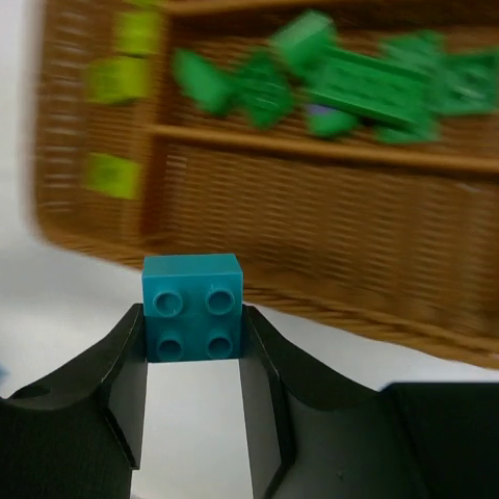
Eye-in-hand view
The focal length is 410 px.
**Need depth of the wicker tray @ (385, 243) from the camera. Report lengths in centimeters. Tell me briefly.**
The wicker tray @ (385, 243) lies at roughly 27.8 cm from the camera.

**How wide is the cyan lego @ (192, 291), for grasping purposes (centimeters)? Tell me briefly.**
The span of the cyan lego @ (192, 291) from edge to edge is 3.1 cm.

